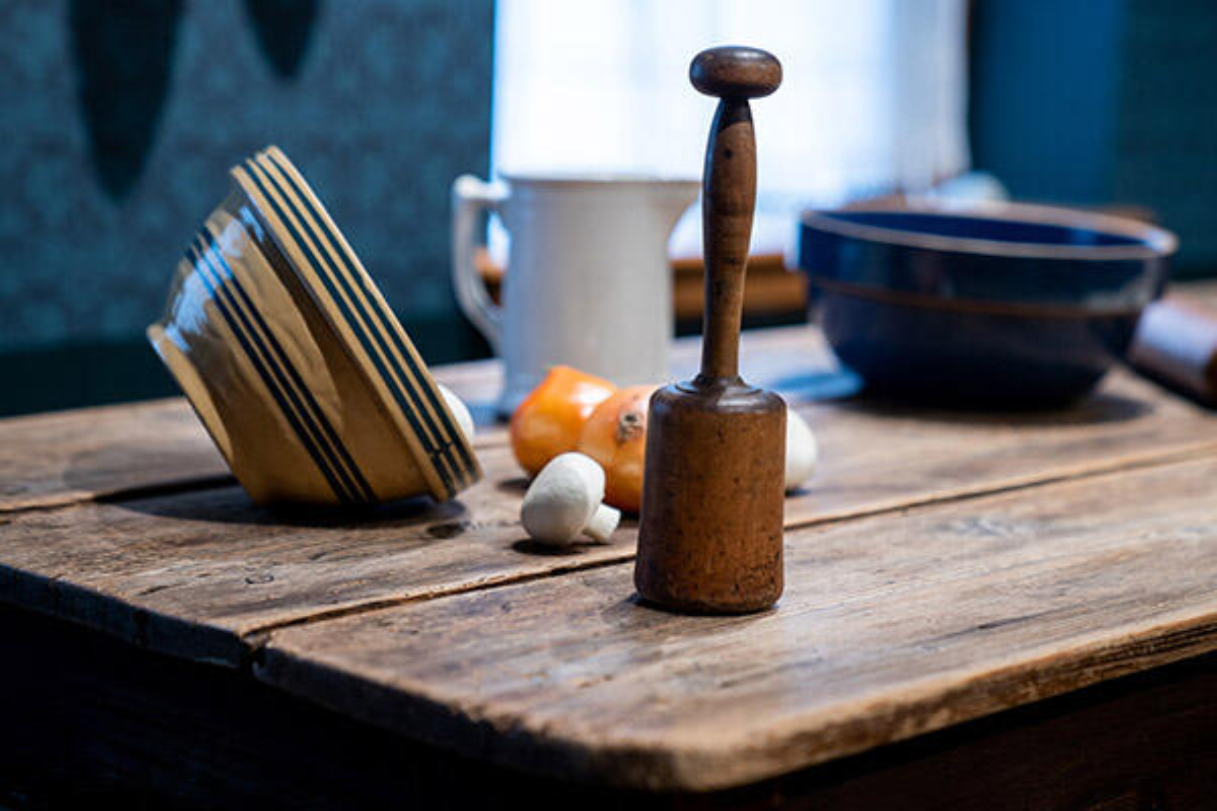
How much is the width of the wooden mallet?

6 cm

What is the real-world size of the wooden mallet at its longest?

29 cm

How much distance separates the camera from the striped ceramic bowl at (303, 353)?

124 cm

Quick check: width of the white enamel pitcher?

18 cm

For a two-finger grasp, how wide is the small mushroom at (568, 501)?

5 cm

Camera distance of the small mushroom at (568, 501)?

123 cm

